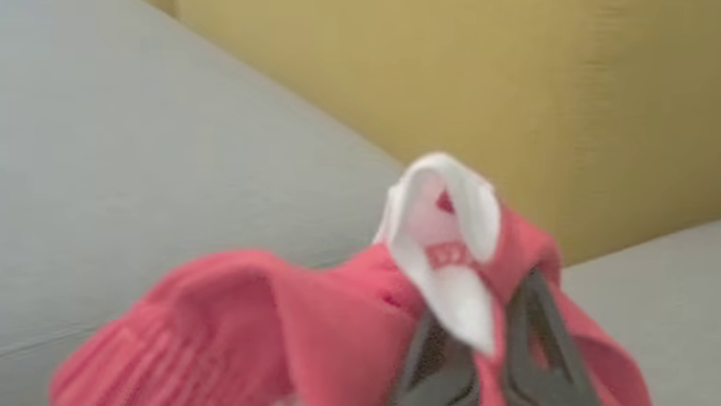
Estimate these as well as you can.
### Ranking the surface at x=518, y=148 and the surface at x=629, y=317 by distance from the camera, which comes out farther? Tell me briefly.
Probably the surface at x=518, y=148.

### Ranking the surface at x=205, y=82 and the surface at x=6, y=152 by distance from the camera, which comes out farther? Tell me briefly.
Probably the surface at x=205, y=82.

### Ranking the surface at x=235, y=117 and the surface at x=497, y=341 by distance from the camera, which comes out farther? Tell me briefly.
Probably the surface at x=235, y=117.

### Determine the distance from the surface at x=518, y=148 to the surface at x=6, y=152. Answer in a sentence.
That's roughly 415 mm.

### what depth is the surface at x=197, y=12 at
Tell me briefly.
1281 mm.

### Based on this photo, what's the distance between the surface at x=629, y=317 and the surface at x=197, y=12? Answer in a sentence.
It's about 1094 mm.

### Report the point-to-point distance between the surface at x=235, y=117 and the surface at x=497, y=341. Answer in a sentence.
I get 638 mm.

